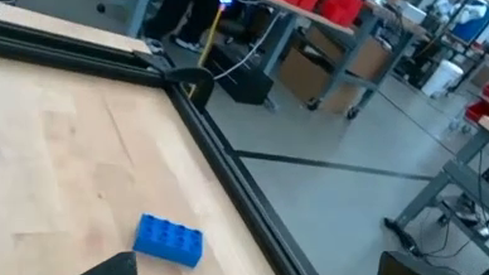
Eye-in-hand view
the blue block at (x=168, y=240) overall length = 0.063m
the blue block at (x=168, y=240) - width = 0.034m
